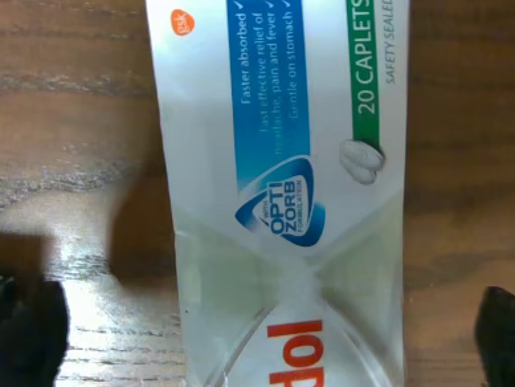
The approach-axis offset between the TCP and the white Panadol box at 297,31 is 0.9 cm.
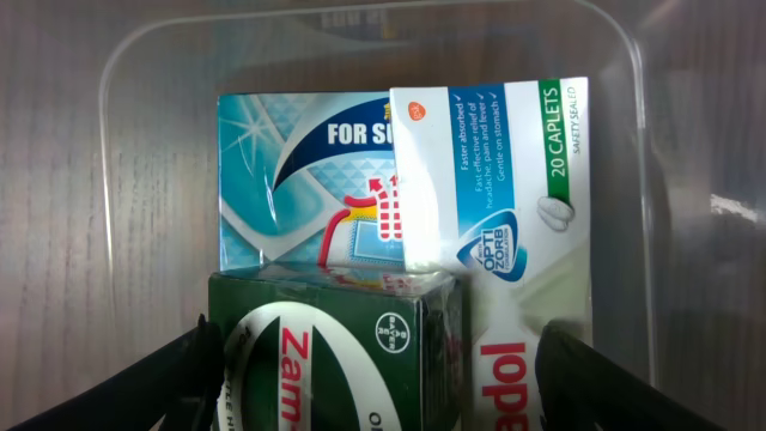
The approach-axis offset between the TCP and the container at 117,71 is 8.8 cm.
